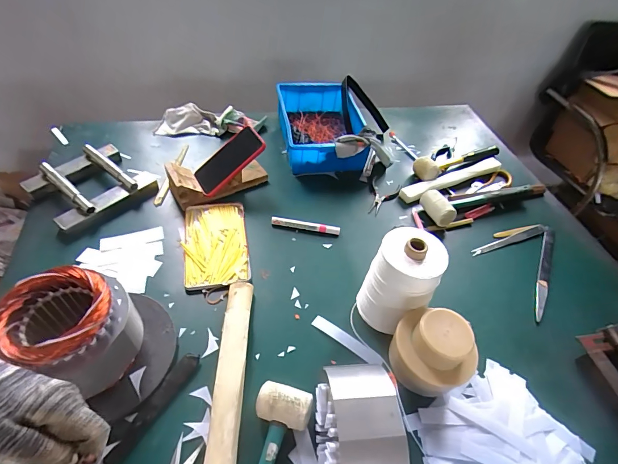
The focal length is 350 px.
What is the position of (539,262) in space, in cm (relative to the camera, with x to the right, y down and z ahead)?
(47.0, 6.2, 71.7)

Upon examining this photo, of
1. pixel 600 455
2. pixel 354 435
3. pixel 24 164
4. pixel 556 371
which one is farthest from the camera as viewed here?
pixel 24 164

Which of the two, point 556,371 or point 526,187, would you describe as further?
point 526,187

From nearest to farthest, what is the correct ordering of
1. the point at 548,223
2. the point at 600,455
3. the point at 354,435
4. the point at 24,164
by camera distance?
the point at 354,435, the point at 600,455, the point at 548,223, the point at 24,164

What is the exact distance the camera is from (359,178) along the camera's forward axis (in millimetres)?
841

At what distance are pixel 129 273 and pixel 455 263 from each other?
2.004 feet

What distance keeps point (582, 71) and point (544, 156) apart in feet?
1.187

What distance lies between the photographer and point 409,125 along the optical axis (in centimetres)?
109.2

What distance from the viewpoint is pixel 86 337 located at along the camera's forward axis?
406 millimetres

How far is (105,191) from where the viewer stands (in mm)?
700

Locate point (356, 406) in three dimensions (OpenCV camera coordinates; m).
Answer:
(0.051, 0.187, 0.376)

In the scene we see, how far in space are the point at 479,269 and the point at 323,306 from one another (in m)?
0.328

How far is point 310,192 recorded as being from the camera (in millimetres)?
793

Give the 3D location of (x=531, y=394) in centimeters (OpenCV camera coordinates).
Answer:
(34.1, 24.8, 54.0)

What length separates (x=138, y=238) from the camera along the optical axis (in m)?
0.653

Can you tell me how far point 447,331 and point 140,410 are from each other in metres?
0.426

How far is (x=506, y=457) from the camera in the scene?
0.477 meters

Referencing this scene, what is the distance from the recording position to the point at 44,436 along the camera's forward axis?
0.857 feet

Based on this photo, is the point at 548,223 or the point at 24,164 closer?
the point at 548,223

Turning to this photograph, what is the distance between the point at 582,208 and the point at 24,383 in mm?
1696

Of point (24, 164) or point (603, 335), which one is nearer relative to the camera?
point (603, 335)

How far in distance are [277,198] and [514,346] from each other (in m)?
0.518

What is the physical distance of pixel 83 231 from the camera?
25.35 inches
